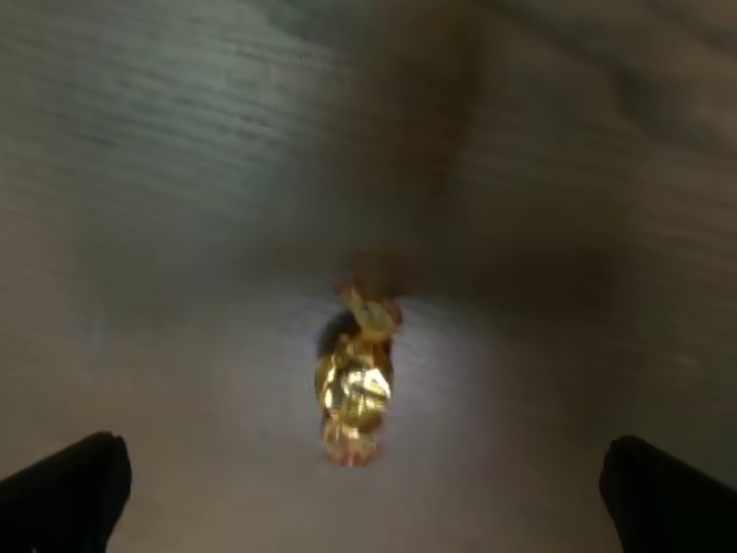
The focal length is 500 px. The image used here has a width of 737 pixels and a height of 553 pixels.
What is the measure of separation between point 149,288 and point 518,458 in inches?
4.78

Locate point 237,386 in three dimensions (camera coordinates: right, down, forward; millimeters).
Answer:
(-39, 33, 150)

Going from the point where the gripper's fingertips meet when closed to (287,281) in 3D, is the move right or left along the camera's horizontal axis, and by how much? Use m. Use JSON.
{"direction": "left", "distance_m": 0.023}

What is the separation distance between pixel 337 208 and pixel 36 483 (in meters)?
0.09

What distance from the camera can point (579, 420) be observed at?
151 mm

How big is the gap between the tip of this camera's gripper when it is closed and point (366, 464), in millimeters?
64

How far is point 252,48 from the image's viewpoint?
0.12 m

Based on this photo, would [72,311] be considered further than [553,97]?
Yes

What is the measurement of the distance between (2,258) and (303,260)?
3.27 inches

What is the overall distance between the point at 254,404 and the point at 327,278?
1.84 inches

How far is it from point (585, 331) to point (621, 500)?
0.185ft

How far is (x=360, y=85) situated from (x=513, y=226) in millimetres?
53

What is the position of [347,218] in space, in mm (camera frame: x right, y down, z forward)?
(-5, -15, 132)

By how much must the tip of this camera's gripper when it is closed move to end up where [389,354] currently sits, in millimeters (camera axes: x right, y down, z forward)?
(5, -10, 43)

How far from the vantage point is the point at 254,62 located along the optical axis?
0.12 meters

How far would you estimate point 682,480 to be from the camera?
7.6 centimetres

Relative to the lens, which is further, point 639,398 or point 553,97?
point 639,398

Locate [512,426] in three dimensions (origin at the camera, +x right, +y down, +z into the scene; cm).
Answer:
(4.4, 4.6, 15.2)

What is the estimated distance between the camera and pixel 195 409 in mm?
153

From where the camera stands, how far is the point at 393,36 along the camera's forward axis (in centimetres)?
11.8

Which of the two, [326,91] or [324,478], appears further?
[324,478]

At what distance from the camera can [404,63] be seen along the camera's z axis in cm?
12.0

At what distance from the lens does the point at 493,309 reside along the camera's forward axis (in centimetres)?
14.0

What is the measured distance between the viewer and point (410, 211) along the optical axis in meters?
0.13

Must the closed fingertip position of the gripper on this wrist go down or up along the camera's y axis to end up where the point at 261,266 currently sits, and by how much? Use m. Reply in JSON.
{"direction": "up", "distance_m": 0.034}
